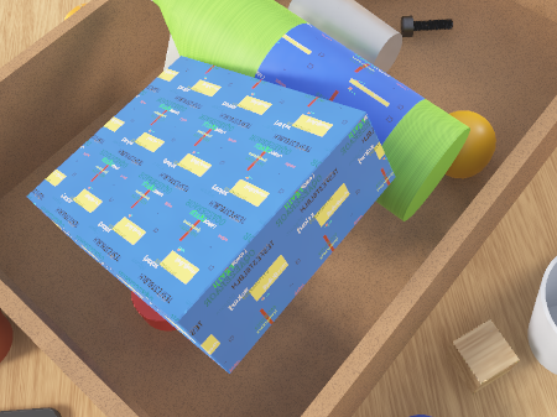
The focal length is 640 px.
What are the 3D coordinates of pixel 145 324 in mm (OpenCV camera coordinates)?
(-115, 100, 569)

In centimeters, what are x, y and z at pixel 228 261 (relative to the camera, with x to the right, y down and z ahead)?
(-2.7, 2.9, 35.5)

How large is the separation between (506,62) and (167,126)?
393 millimetres

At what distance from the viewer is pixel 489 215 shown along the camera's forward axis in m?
0.49

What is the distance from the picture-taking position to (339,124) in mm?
390

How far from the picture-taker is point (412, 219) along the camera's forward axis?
594mm

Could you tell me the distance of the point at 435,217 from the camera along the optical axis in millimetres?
593

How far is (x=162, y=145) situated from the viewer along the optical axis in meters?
0.46

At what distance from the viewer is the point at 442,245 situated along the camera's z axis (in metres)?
0.45

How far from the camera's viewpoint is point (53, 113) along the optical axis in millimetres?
628

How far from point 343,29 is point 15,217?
1.201 ft

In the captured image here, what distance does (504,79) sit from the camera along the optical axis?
65.9cm

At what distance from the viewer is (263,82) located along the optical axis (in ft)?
1.50

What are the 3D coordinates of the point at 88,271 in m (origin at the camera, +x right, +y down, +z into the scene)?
(-0.172, 0.057, 0.598)
